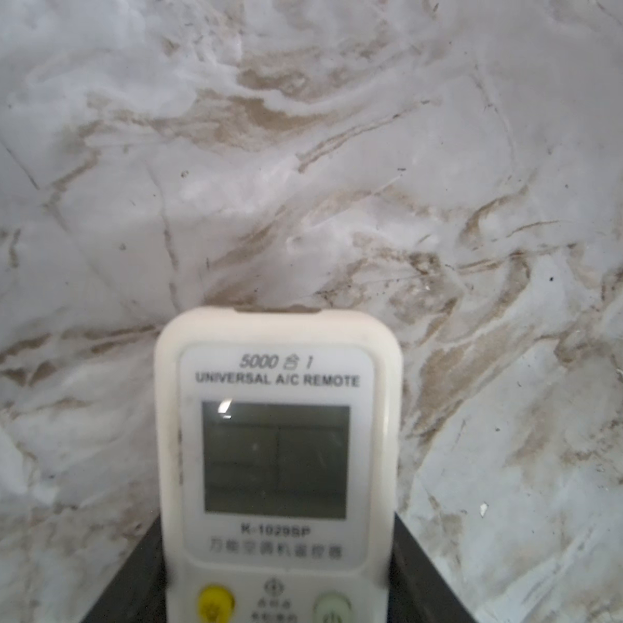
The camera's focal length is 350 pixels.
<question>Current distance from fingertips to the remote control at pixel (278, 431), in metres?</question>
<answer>I'd put it at 0.042 metres.</answer>
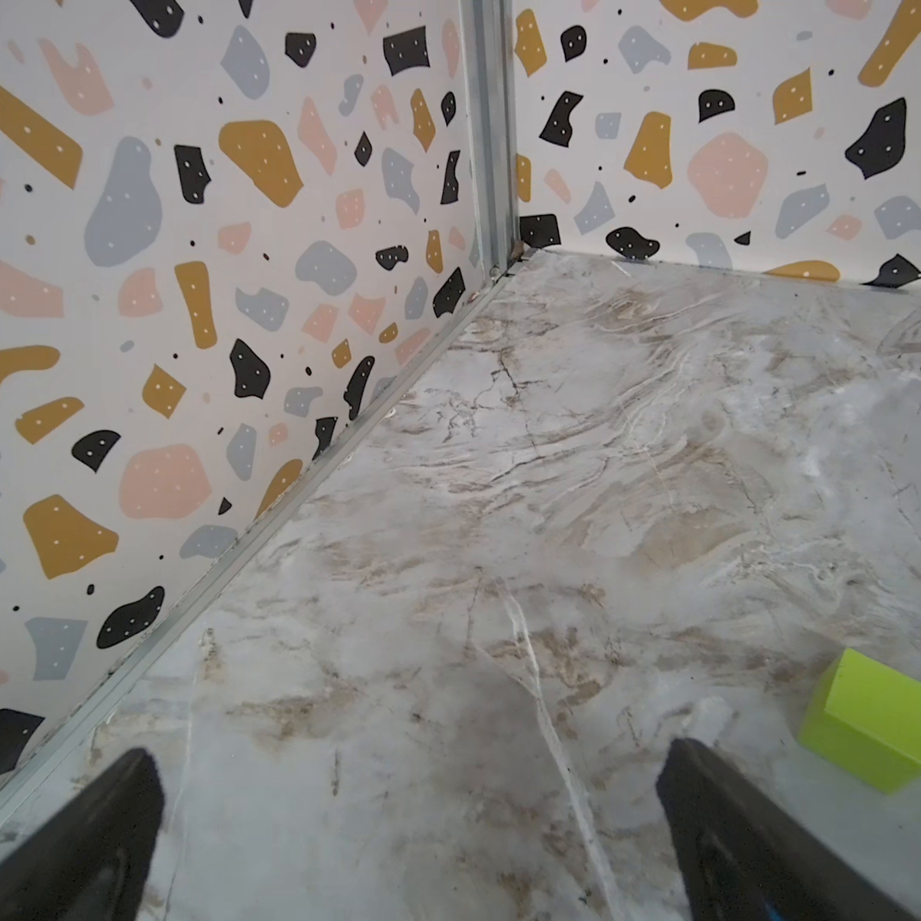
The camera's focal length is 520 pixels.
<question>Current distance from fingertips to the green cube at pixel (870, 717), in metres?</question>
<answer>I'd put it at 0.187 metres.</answer>
